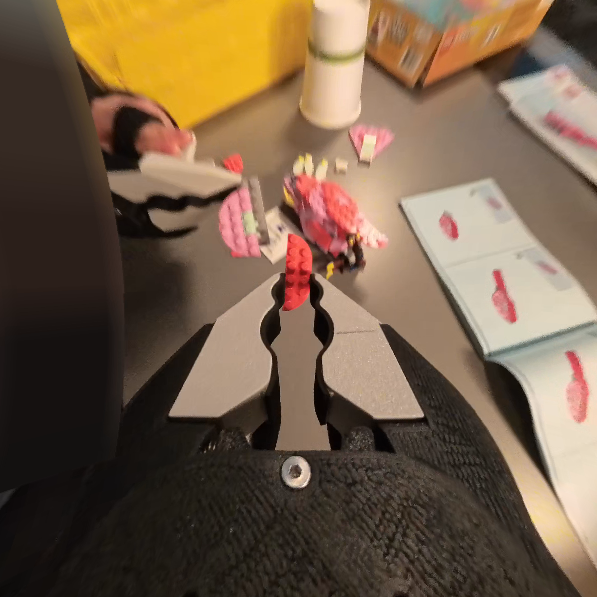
Judging from the image, how far is pixel (364, 355) from pixel (205, 66)?
A) 40.4 cm
B) 18.6 cm
A
Could you estimate how far pixel (191, 255) is from the camera?
A) 12.9 cm
B) 28.2 cm
C) 61.6 cm
D) 5.9 cm
B
Which is the closer of the two, pixel (163, 534) or pixel (201, 206)?
A) pixel (201, 206)
B) pixel (163, 534)
B
Looking at this photo, is pixel (364, 355) farther from the camera than pixel (173, 315)?
A) Yes
B) No
B
Distance from camera: which is greater, pixel (571, 320) or pixel (205, 66)?
A) pixel (205, 66)
B) pixel (571, 320)
A
